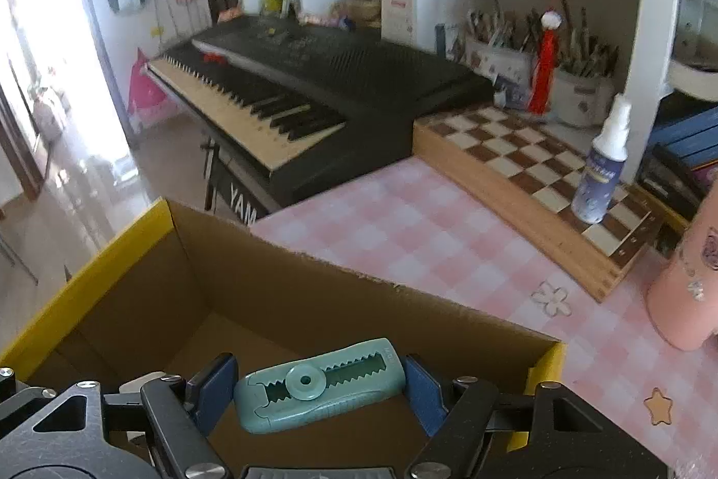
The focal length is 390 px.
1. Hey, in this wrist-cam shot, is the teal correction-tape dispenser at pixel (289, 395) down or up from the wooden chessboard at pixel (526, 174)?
Down
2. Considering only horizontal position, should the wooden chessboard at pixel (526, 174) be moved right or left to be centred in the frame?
Left
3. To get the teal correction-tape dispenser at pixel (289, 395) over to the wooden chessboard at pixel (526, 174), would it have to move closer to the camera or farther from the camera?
Farther
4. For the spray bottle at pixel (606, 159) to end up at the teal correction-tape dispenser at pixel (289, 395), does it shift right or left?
Left
